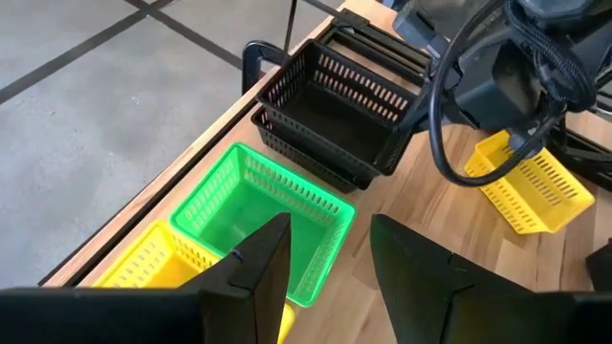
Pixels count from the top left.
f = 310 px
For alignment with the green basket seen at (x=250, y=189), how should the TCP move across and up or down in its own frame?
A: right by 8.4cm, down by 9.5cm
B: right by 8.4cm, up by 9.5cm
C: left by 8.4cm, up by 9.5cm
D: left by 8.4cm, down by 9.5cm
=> D
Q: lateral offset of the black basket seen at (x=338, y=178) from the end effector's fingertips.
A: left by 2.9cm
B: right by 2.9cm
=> B
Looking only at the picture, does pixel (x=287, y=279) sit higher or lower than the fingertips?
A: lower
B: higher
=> A
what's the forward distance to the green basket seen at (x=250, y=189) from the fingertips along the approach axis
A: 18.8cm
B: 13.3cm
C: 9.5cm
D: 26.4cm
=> D
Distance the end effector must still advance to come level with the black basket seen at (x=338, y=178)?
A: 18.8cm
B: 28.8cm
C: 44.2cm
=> B
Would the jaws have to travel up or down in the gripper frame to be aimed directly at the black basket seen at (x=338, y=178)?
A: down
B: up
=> A
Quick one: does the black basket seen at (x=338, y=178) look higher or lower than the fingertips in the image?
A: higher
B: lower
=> A
